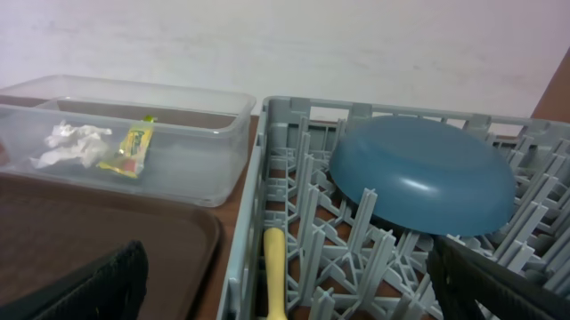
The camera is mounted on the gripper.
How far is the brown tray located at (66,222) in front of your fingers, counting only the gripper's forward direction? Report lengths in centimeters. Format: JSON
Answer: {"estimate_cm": 18}
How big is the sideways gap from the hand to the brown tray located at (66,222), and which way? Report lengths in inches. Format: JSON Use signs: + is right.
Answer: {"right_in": -9}
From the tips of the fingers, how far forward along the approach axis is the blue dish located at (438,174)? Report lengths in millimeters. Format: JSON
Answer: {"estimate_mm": 171}
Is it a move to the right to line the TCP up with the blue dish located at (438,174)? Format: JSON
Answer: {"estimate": true}
